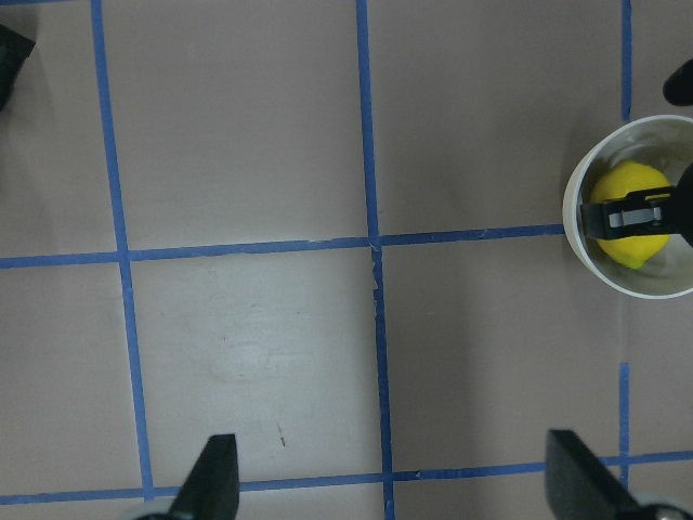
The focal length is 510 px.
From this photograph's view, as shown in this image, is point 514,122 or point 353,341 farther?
point 353,341

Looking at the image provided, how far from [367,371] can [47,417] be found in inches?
12.99

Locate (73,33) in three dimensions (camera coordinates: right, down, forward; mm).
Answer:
(-251, -200, 448)

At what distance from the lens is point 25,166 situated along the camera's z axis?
468mm

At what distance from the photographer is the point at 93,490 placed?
52.9cm

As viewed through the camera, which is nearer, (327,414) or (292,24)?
(292,24)

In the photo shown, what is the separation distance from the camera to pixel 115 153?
0.468 m

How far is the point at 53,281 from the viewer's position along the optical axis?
48.8 centimetres

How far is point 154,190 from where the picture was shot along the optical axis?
1.557 feet

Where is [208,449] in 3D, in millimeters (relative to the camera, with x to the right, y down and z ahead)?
(-38, 50, 131)

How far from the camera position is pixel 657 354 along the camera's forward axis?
1.682 feet

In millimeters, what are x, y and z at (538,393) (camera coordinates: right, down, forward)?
(187, 138, 517)

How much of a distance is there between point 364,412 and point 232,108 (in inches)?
12.68

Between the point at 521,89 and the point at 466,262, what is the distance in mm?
167

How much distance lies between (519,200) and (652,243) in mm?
118

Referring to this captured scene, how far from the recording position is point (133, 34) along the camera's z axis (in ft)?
1.474

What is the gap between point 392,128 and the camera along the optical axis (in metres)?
0.468

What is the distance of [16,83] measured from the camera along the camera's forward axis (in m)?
0.455

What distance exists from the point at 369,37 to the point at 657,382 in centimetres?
44.6

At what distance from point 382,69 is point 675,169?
11.09 inches
